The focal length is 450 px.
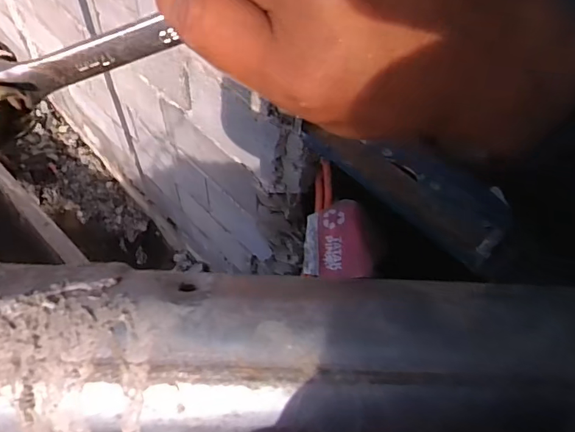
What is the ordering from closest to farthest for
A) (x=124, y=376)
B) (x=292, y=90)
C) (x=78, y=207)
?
1. (x=124, y=376)
2. (x=292, y=90)
3. (x=78, y=207)

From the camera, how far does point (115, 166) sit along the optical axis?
209.8cm

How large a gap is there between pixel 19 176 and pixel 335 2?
2503 millimetres

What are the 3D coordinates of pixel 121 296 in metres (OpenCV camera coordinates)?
(-0.042, 0.020, 0.114)

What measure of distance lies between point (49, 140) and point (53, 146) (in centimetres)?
3.9

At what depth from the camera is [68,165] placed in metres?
2.270

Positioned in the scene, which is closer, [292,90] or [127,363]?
[127,363]

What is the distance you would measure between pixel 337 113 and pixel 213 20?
46 millimetres

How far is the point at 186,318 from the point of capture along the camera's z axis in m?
0.111

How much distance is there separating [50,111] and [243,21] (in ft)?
8.229

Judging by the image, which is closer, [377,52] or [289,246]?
[377,52]

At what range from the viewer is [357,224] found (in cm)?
97.5

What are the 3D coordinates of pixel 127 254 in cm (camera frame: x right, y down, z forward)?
(-79.3, 18.9, 224.3)

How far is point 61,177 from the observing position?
7.422 feet

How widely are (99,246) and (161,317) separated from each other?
2.295 m

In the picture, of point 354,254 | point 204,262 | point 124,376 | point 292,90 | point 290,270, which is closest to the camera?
point 124,376

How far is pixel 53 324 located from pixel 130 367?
0.021 meters

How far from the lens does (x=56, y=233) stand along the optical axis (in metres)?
1.891

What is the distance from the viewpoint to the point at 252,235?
134.8cm

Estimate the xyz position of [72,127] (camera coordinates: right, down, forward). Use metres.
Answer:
(-1.079, -0.441, 2.266)

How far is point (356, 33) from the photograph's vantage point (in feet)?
0.394

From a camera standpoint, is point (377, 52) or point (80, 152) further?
point (80, 152)

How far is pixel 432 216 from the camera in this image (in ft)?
2.315
